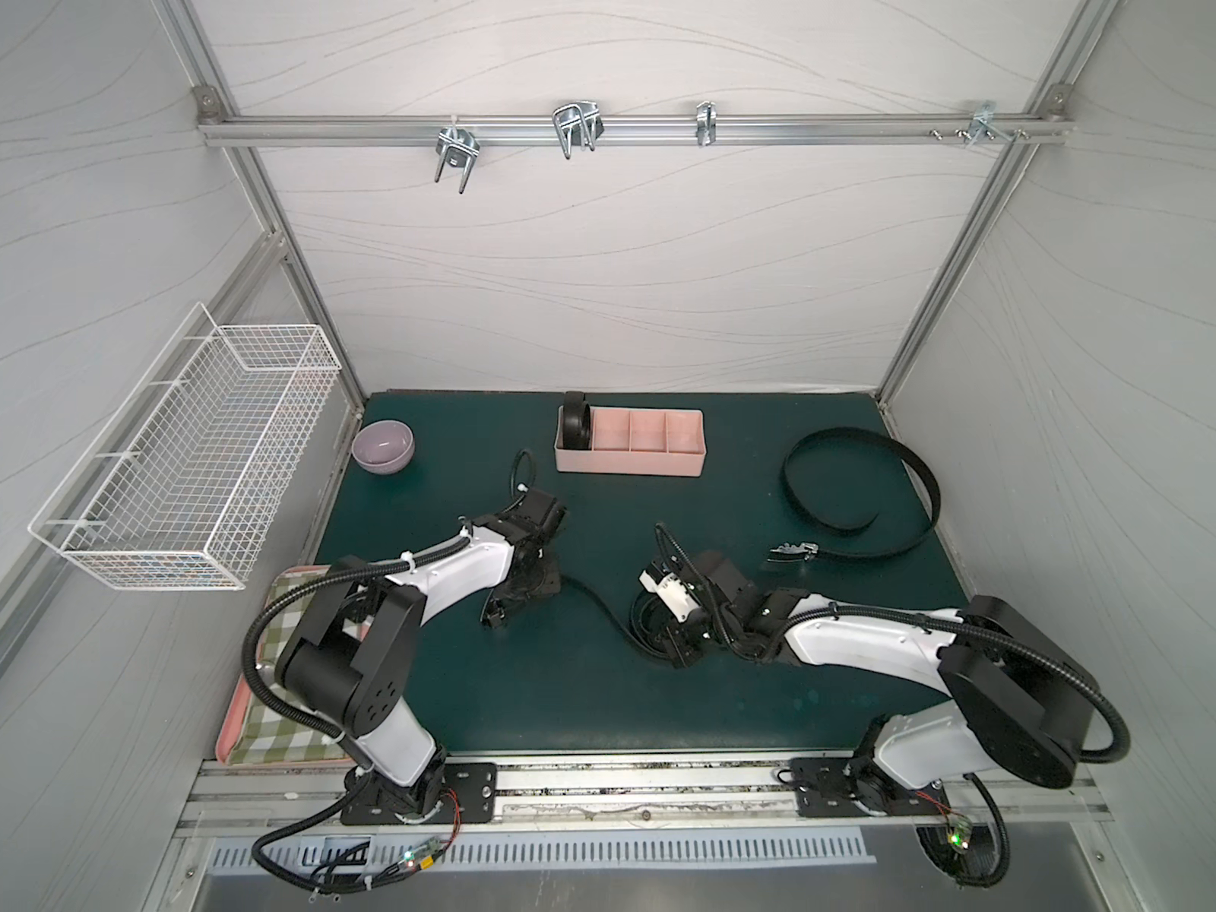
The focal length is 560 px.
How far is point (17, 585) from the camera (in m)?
0.518
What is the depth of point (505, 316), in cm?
110.9
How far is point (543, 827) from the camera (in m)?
0.730
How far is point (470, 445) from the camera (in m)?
1.090
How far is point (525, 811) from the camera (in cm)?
74.2
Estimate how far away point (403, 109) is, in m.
0.822
